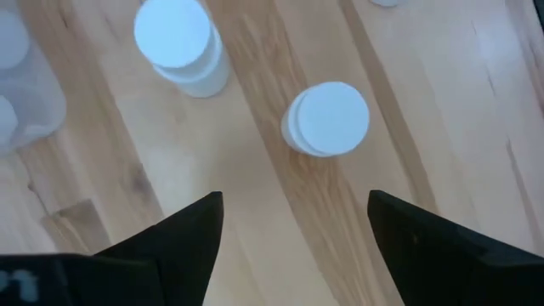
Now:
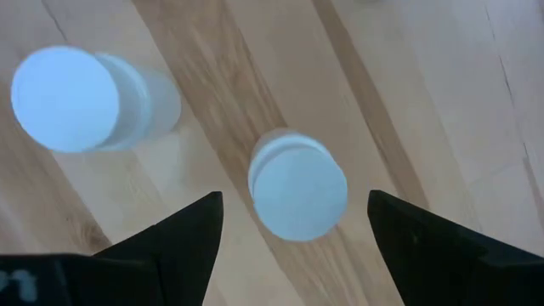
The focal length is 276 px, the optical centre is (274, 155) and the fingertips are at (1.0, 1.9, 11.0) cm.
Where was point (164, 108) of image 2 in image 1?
[223, 64]
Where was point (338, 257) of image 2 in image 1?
[347, 216]
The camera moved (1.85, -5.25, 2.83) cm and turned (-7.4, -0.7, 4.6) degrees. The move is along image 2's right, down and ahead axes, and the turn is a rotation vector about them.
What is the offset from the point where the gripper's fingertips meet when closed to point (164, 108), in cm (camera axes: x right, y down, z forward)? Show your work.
Same point in image 1: (223, 64)
Lens distortion: small
Corrected for the turn = (223, 64) rotated by (7.4, 0.7, -4.6) degrees = (215, 27)
Parallax in y = 27 − 108 = -81 px
Pixels from centre = 27 − 155 = -128 px
Depth = (focal length × move down − pixels from centre × move ahead) ÷ parallax = (276 × (-5.25) − (-128) × 2.83) ÷ (-81) = (-1449 − (-362.24)) ÷ (-81) = -1086.76 ÷ (-81) = 13.4 cm
Right of the camera = (x − centre x) × depth ÷ focal length = (164 − 274) × 13.4 ÷ 276 = -5.3 cm
Down from the camera = (y − centre y) × depth ÷ focal length = (108 − 155) × 13.4 ÷ 276 = -2.3 cm
From the fingertips = (right, down, depth) − fingertips = (-5.3, -2.3, 13.4) − (1.0, 1.9, 11.0) = (-6.3, -4.2, 2.4) cm
Between the fingers? no
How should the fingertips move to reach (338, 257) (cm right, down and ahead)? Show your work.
Same point in image 1: (347, 216)
Lens distortion: small
Corrected for the turn = (347, 216) rotated by (7.4, 0.7, -4.6) degrees = (352, 174)
Parallax in y = 174 − 257 = -83 px
Pixels from centre = 174 − 155 = 19 px
Depth = (focal length × move down − pixels from centre × move ahead) ÷ parallax = (276 × (-5.25) − 19 × 2.83) ÷ (-83) = (-1449 − 53.77) ÷ (-83) = -1502.77 ÷ (-83) = 18.1 cm
Right of the camera = (x − centre x) × depth ÷ focal length = (338 − 274) × 18.1 ÷ 276 = 4.2 cm
Down from the camera = (y − centre y) × depth ÷ focal length = (257 − 155) × 18.1 ÷ 276 = 6.7 cm
From the fingertips = (right, down, depth) − fingertips = (4.2, 6.7, 18.1) − (1.0, 1.9, 11.0) = (3.2, 4.8, 7.1) cm
Between the fingers? no
